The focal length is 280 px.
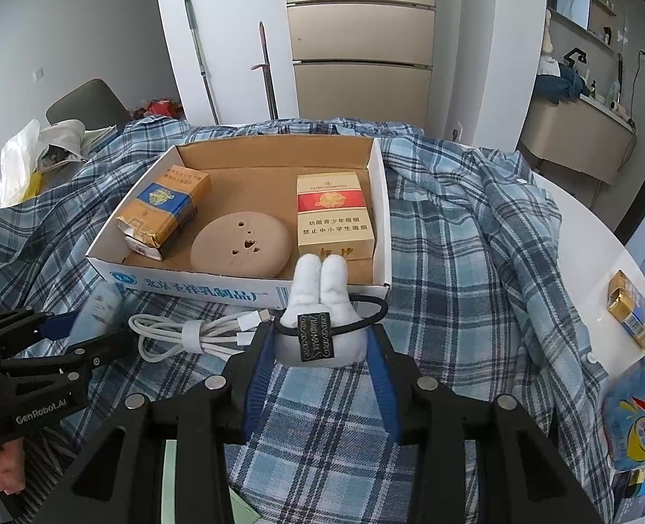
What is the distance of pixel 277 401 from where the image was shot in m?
0.150

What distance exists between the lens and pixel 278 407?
0.148m

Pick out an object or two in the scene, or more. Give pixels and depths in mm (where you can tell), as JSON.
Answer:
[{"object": "small white plush rabbit", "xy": [320, 305], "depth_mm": 119}, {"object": "blue plaid cloth", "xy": [475, 247], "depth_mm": 202}, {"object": "red-and-cream cigarette box", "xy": [334, 215], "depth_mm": 213}, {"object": "gold-and-blue pack", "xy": [631, 310]}]

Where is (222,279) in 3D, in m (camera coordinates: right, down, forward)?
(-0.060, 0.011, 0.160)

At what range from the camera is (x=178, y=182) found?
22.9 centimetres

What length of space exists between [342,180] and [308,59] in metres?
0.910

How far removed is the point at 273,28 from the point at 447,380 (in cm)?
164.7

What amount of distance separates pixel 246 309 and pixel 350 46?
101.2 centimetres

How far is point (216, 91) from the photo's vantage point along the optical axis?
1.411 metres

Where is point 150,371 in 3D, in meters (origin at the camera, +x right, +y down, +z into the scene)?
(-0.122, 0.078, 0.158)

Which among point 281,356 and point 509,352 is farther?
point 509,352

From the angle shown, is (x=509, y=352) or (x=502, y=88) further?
(x=502, y=88)

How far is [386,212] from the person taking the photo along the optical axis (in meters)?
0.188

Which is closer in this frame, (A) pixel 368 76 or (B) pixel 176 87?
(A) pixel 368 76

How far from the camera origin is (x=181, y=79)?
1.332 metres

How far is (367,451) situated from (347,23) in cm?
110.5

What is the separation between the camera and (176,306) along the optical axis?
0.636ft

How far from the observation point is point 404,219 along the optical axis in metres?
0.245
